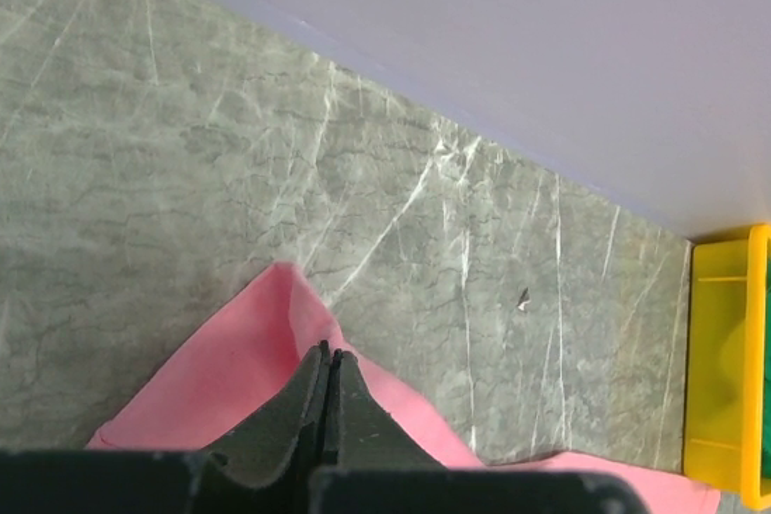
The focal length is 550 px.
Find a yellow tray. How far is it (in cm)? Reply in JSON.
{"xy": [725, 398], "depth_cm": 48.3}
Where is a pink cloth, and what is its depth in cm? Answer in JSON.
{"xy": [243, 354], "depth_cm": 22.2}
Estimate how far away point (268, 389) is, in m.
0.23
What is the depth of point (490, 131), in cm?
32.1
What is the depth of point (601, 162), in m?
0.36
